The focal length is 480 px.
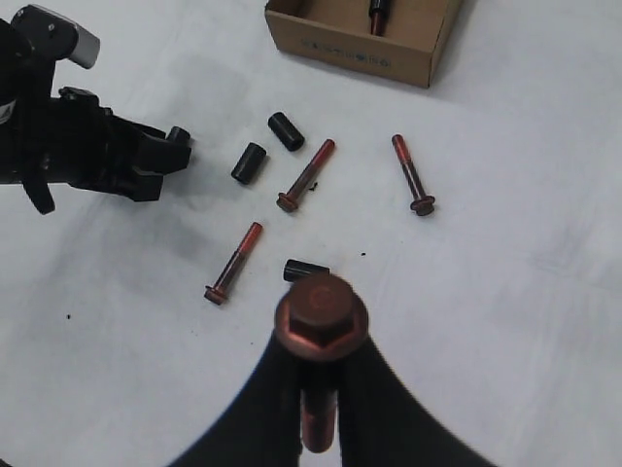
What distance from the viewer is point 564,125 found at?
402mm

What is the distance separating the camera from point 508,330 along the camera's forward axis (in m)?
0.361

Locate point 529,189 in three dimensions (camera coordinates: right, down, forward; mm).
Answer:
(175, -19, 391)

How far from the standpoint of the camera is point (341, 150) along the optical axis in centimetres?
43.0

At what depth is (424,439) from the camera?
71 millimetres

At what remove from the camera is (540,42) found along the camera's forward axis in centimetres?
42.9

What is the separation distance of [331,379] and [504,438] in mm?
301

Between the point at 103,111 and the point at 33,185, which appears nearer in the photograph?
the point at 33,185

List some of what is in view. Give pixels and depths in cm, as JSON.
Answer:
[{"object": "bolt", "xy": [321, 316], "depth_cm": 8.5}]

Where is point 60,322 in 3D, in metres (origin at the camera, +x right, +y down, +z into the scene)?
(-0.223, 0.096, 0.422)

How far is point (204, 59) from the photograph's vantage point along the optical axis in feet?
1.590

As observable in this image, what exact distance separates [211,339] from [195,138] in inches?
7.40

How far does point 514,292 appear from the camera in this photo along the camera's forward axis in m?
0.368

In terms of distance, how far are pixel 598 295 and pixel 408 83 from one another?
0.231m

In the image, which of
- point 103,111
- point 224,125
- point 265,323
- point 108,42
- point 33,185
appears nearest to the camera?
point 33,185

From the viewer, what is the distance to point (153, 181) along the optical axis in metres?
0.394

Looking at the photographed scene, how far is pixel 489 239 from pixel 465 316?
6.5 cm

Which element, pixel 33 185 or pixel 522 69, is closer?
pixel 33 185
